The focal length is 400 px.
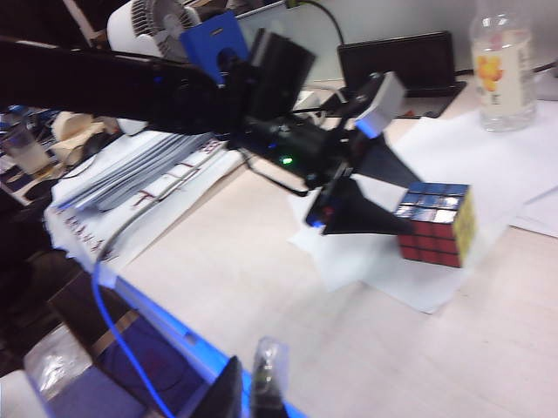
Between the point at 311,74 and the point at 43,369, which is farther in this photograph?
the point at 43,369

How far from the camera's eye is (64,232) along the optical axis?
2.512 ft

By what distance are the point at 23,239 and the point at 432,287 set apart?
143.8 cm

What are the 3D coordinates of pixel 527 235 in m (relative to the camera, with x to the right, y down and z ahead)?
(0.231, 0.026, 0.377)

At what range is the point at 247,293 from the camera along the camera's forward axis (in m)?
0.464

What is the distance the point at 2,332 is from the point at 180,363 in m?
0.641

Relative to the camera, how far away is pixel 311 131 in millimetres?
377

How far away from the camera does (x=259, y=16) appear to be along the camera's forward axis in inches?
36.14

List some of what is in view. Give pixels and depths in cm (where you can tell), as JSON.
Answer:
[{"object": "clear bottle", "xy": [503, 61]}, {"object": "cube", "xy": [410, 208], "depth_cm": 38.2}]

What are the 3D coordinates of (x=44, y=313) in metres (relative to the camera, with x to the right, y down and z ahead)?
(-0.817, 0.364, 1.362)

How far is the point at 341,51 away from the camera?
762 millimetres

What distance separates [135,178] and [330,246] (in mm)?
448

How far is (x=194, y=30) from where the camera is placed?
883 millimetres

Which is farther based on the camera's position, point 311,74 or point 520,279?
point 311,74

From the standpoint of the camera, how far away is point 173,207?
67.2cm

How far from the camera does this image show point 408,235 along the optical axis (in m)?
0.383

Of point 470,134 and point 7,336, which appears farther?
point 7,336

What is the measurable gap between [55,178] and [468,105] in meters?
1.024
